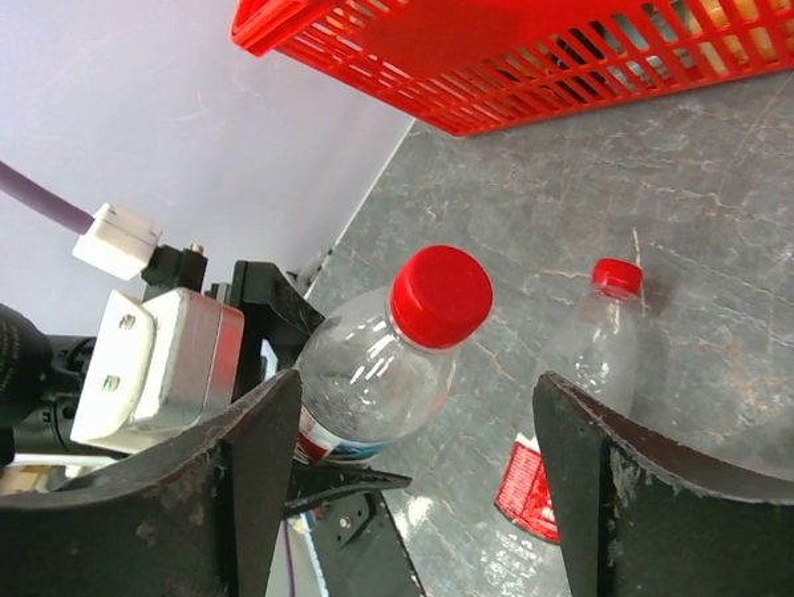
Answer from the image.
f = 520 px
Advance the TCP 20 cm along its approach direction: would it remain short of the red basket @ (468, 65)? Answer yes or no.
Yes.
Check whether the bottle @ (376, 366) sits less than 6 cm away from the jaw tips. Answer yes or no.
Yes.
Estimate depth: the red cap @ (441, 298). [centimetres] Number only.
16
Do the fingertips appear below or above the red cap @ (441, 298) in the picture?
Below.
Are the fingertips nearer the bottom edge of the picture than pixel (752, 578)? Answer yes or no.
No.
